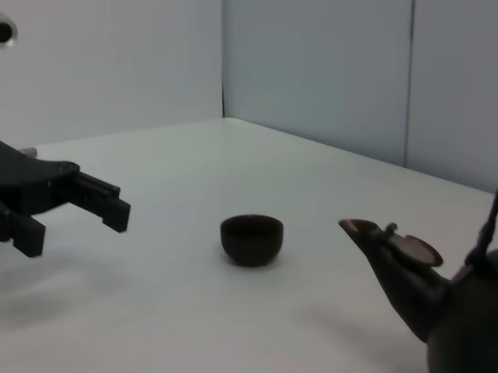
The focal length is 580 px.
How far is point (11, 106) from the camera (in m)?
0.85
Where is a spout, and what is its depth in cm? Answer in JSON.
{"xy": [392, 259], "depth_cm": 29.6}
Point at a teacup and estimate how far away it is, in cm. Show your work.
Pixel: (252, 239)
Opposite edges: (221, 241), (282, 241)
Apparent size = 282 − 221 = 61 px
Physical size ≈ 4.8 cm
Distance = focal length × physical size ÷ apparent size = 580 × 4.8 ÷ 61 = 45.6 cm
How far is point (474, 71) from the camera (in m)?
0.62
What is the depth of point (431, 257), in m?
0.29
